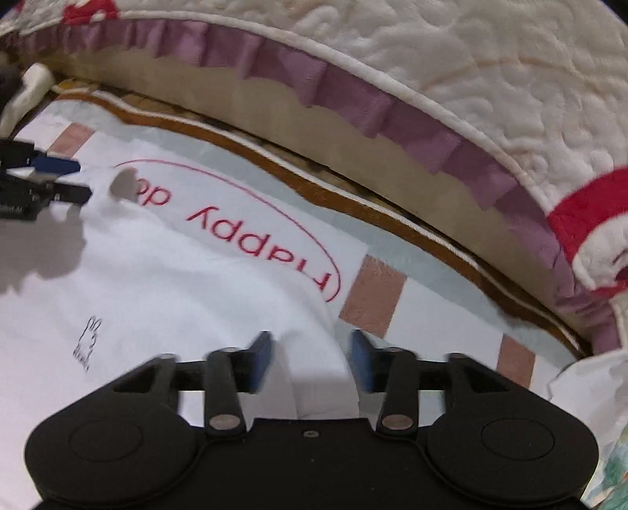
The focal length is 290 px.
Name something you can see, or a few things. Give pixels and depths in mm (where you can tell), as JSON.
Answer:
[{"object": "white shirt", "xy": [165, 298], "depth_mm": 175}, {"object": "small rabbit drawing", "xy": [88, 343], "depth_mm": 158}, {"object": "floral quilt", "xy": [605, 475]}, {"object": "cream quilted blanket", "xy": [491, 79], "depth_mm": 136}]

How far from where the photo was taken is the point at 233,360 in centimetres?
9.7

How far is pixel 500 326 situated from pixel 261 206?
0.254m

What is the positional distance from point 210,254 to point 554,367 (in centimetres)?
36.9

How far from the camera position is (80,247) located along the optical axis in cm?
18.3

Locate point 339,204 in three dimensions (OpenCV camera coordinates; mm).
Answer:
(27, -60, 259)

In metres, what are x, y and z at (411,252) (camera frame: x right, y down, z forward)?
(0.091, -0.016, 0.253)

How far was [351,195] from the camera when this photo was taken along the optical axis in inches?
10.37

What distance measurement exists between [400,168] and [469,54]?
0.124m

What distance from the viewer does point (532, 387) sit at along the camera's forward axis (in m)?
0.223

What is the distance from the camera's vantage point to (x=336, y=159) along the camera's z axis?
26.0 cm

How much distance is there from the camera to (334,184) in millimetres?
266

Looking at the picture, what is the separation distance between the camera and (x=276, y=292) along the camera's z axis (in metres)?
0.175

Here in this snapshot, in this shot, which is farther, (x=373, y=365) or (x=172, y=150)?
(x=172, y=150)

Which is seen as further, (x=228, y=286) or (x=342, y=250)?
(x=342, y=250)

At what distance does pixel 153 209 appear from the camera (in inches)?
9.03

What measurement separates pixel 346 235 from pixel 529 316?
22.1 centimetres

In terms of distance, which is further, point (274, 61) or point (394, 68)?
point (274, 61)
